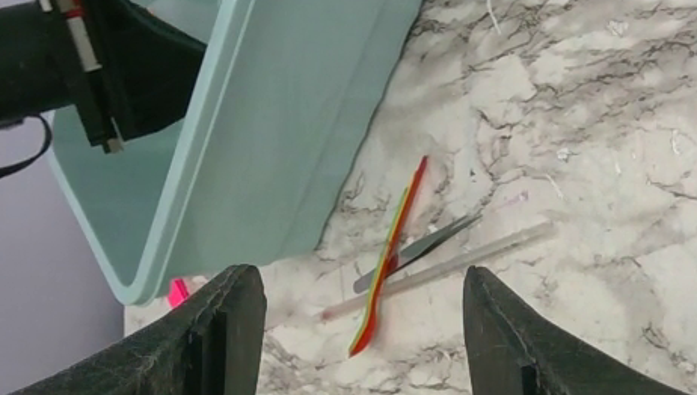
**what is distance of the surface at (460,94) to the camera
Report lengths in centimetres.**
39.3 centimetres.

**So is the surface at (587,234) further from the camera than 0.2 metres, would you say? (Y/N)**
Y.

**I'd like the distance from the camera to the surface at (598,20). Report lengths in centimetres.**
32.6 centimetres.

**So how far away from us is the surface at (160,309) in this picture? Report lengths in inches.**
27.5 inches.

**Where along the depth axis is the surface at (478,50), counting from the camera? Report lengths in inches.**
15.1 inches.

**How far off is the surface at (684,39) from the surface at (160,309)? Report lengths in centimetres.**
57.0 centimetres.

